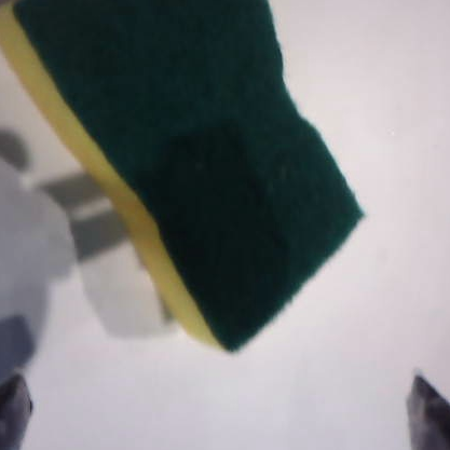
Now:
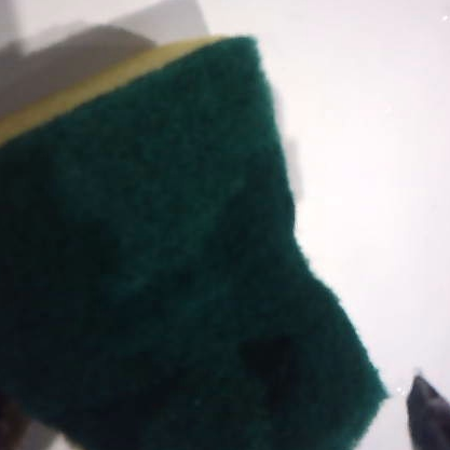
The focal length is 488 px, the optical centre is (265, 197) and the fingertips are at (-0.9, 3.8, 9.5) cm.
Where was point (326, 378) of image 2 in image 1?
[315, 189]
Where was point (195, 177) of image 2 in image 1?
[211, 10]
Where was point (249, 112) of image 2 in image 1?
out of view
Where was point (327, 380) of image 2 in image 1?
[316, 190]
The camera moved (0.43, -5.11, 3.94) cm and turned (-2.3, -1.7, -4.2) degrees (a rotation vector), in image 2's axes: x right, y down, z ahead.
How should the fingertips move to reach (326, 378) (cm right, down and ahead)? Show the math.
In image 1: (315, 189)
Lens distortion: small
Without the rotation = (315, 189) rotated by (2.3, 1.7, 4.2) degrees = (331, 174)
Parallax in y = 174 − 378 = -204 px
Pixels from centre = 174 − 197 = -23 px
Depth = (focal length × move down − pixels from centre × move ahead) ÷ parallax = (488 × (-5.11) − (-23) × 3.94) ÷ (-204) = (-2493.68 − (-90.62)) ÷ (-204) = -2403.06 ÷ (-204) = 11.8 cm
Right of the camera = (x − centre x) × depth ÷ focal length = (326 − 265) × 11.8 ÷ 488 = 1.5 cm
Down from the camera = (y − centre y) × depth ÷ focal length = (378 − 197) × 11.8 ÷ 488 = 4.4 cm
Offset = (right, down, depth) − fingertips = (1.5, 4.4, 11.8) − (-0.9, 3.8, 9.5) = (2.4, 0.6, 2.3) cm
Would closing now pinch that exact spot? no
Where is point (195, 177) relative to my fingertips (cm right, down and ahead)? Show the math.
In image 1: (211, 10)
Lens distortion: small
Without the rotation = (211, 10) rotated by (2.3, 1.7, 4.2) degrees = (240, -15)
Parallax in y = -15 − 177 = -192 px
Pixels from centre = -15 − 197 = -212 px
Depth = (focal length × move down − pixels from centre × move ahead) ÷ parallax = (488 × (-5.11) − (-212) × 3.94) ÷ (-192) = (-2493.68 − (-835.28)) ÷ (-192) = -1658.4 ÷ (-192) = 8.6 cm
Right of the camera = (x − centre x) × depth ÷ focal length = (195 − 265) × 8.6 ÷ 488 = -1.2 cm
Down from the camera = (y − centre y) × depth ÷ focal length = (177 − 197) × 8.6 ÷ 488 = -0.4 cm
Offset = (right, down, depth) − fingertips = (-1.2, -0.4, 8.6) − (-0.9, 3.8, 9.5) = (-0.3, -4.2, -0.9) cm
Would closing now pinch that exact spot? no
